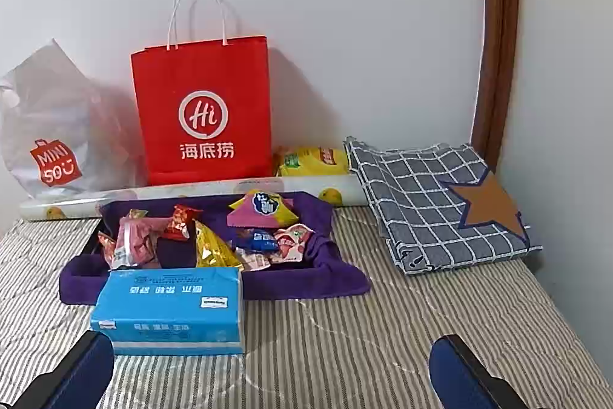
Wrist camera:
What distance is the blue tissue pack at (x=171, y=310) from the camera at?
approx. 35.0 cm
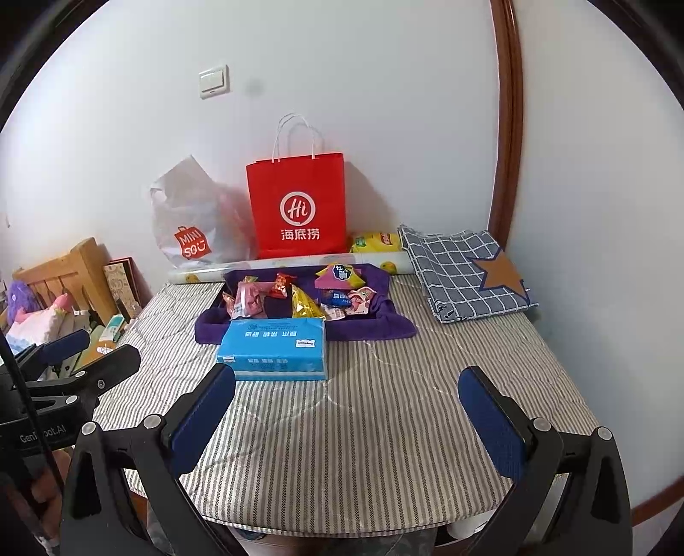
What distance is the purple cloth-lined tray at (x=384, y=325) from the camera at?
approx. 43.1 cm
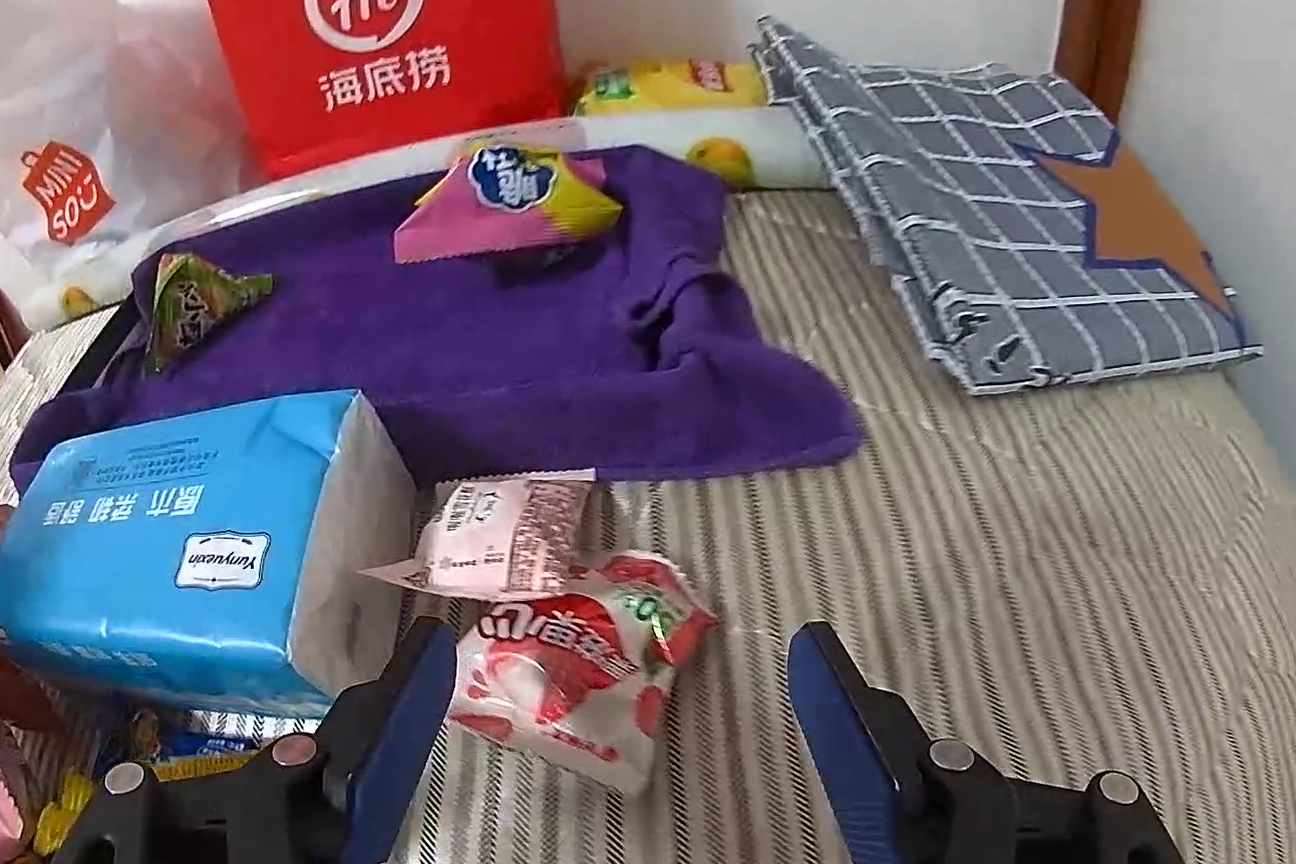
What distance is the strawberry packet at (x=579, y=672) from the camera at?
approx. 14.2 cm
